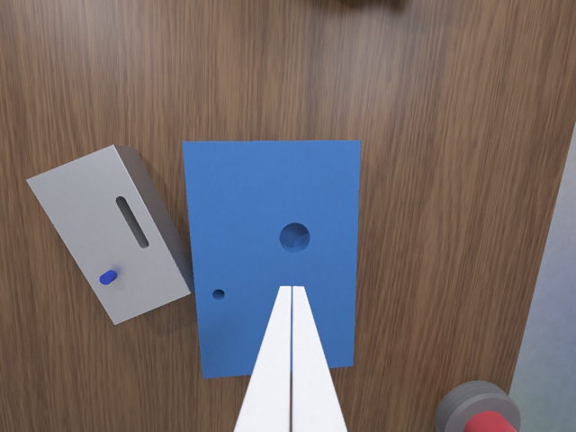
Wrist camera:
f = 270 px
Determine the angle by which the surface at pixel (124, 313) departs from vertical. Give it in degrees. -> 90 deg
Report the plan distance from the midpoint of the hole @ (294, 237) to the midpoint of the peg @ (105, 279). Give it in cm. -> 14.7 cm
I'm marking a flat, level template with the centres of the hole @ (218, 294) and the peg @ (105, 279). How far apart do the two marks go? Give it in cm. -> 8.5 cm
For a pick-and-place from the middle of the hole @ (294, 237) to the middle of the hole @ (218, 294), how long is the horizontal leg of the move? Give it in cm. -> 7.6 cm
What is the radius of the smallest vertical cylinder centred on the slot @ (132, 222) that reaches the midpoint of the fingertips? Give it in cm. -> 11.6 cm
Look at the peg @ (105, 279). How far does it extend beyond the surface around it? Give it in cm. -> 0.8 cm
